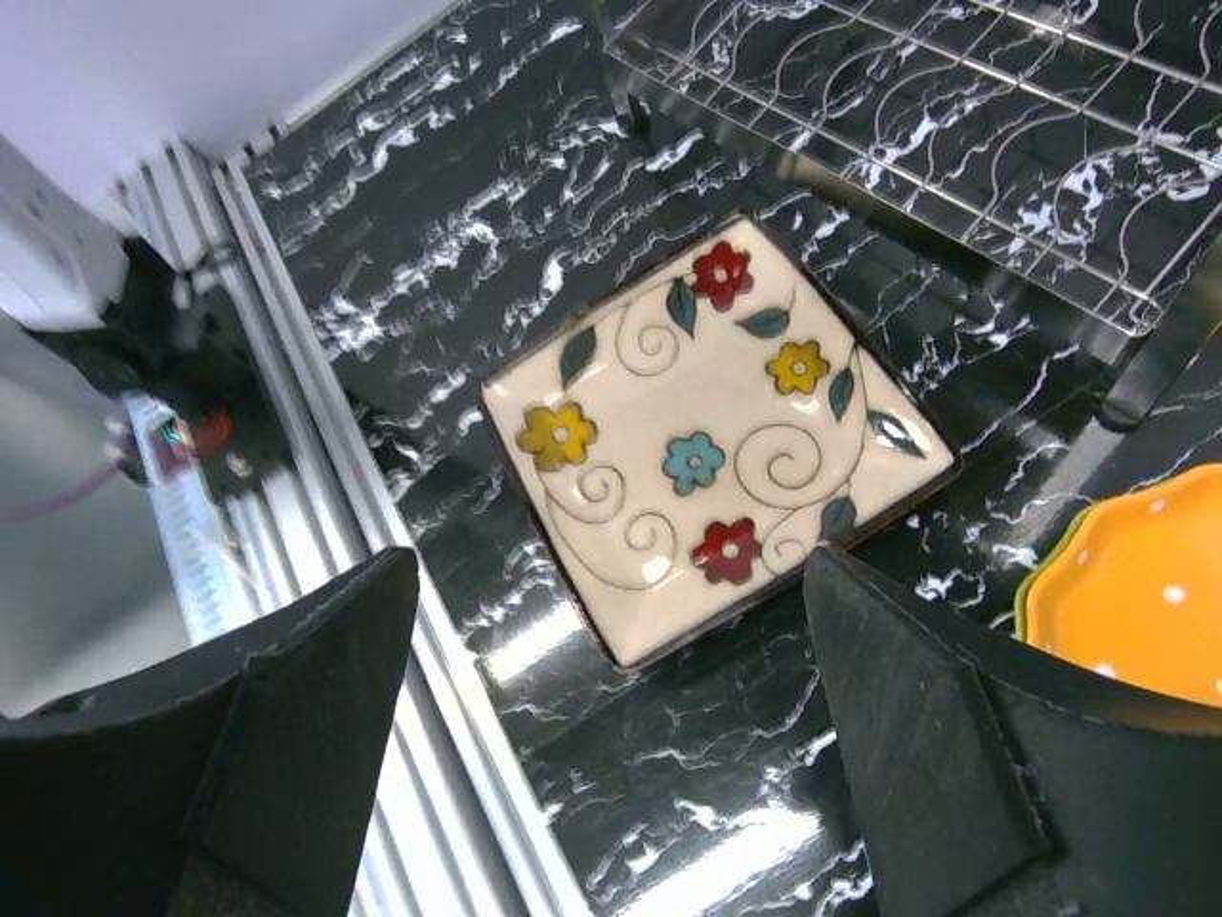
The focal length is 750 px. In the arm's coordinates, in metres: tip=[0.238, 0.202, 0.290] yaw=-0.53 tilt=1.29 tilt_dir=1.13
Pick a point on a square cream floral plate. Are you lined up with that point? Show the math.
Square cream floral plate: at (707, 430)
Where the gripper would land if lowered straight down: (765, 700)
Error right in the picture ≈ -0.019 m
Error up in the picture ≈ 0.147 m
Picture right, in the arm's axes = (cos(yaw), sin(yaw)) = (cos(-0.53), sin(-0.53)) = (0.863, -0.506)
Picture up, in the arm's axes = (-sin(yaw), cos(yaw)) = (0.506, 0.863)
Move = error right × picture right + error up × picture up = -0.019 × (0.863, -0.506) + 0.147 × (0.506, 0.863) = (0.058, 0.136) m
Target = tip + move = (0.238, 0.202) + (0.058, 0.136) = (0.296, 0.338) m
Distance to move = √(0.058² + 0.136²) = 0.148 m
Lined up (within 0.02 m)? 0.148 ≥ 0.02, so no
